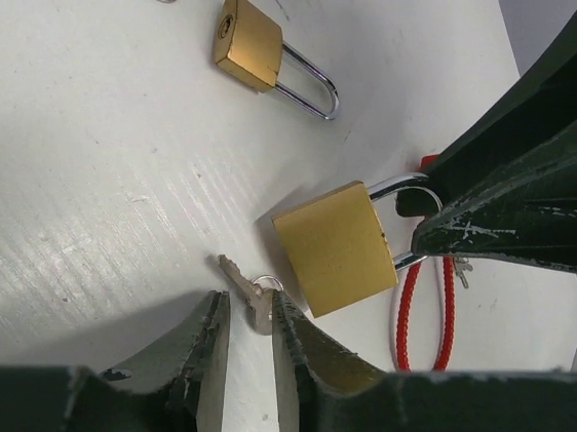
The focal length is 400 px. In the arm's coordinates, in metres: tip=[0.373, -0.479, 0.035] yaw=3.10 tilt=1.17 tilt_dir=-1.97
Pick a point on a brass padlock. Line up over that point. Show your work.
Brass padlock: pixel (334, 240)
Going straight down, the gripper lands at: (231, 299)
Offset right in the image ≈ 0.033 m
Offset up in the image ≈ 0.023 m
Image right, in the arm's axes = (cos(yaw), sin(yaw)) = (cos(3.10), sin(3.10)) = (-0.999, 0.042)
Image up, in the arm's axes = (-sin(yaw), cos(yaw)) = (-0.042, -0.999)
Move = offset right × image right + offset up × image up = 0.033 × (-0.999, 0.042) + 0.023 × (-0.042, -0.999) = (-0.034, -0.022) m
New position = tip + move = (0.373, -0.479) + (-0.034, -0.022) = (0.339, -0.501) m
Distance to move = √((-0.034)² + (-0.022)²) = 0.040 m
Lined up already (within 0.02 m)? 0.040 ≥ 0.02, so no
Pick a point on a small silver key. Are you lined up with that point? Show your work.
Small silver key: pixel (464, 266)
Going straight down, the gripper lands at: (231, 299)
Offset right in the image ≈ 0.193 m
Offset up in the image ≈ 0.028 m
Image right, in the arm's axes = (cos(yaw), sin(yaw)) = (cos(3.10), sin(3.10)) = (-0.999, 0.042)
Image up, in the arm's axes = (-sin(yaw), cos(yaw)) = (-0.042, -0.999)
Move = offset right × image right + offset up × image up = 0.193 × (-0.999, 0.042) + 0.028 × (-0.042, -0.999) = (-0.194, -0.020) m
New position = tip + move = (0.373, -0.479) + (-0.194, -0.020) = (0.179, -0.499) m
Distance to move = √((-0.194)² + (-0.020)²) = 0.195 m
Lined up (within 0.02 m)? 0.195 ≥ 0.02, so no
